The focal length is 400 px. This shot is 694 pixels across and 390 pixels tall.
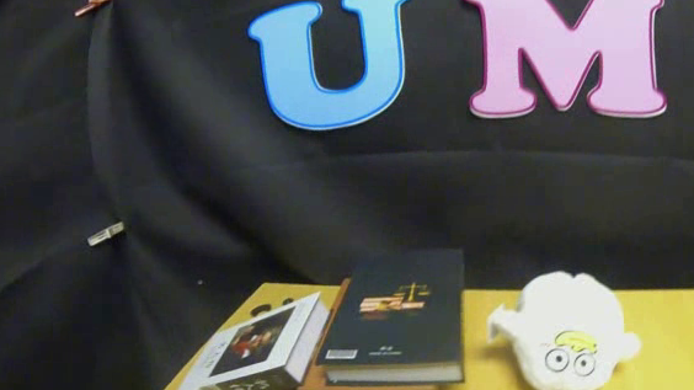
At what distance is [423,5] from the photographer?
67.4 cm

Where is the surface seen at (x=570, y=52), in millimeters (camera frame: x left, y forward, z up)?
(-359, 603, 313)

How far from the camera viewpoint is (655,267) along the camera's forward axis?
63.7 cm

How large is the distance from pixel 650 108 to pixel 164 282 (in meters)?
1.204

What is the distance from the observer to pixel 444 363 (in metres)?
0.378

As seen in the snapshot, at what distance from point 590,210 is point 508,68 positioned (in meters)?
0.349

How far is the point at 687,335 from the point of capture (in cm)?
40.3

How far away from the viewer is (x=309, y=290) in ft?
2.849

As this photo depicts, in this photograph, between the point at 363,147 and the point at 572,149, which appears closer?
the point at 572,149

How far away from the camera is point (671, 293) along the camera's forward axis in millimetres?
515

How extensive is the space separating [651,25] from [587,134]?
286 mm

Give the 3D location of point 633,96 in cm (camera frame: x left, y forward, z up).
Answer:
(-48.3, 58.0, 23.4)

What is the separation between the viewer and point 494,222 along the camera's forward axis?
0.739 m

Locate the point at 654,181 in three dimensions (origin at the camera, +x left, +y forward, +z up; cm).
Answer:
(-56.2, 60.2, 5.6)

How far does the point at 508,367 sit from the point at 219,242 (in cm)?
75.0

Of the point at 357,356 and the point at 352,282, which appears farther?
the point at 352,282

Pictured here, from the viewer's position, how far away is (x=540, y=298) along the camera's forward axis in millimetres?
459

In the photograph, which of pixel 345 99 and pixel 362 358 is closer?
pixel 362 358

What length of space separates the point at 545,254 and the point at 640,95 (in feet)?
1.342

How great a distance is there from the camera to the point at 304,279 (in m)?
0.924

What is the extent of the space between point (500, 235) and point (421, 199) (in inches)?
6.89
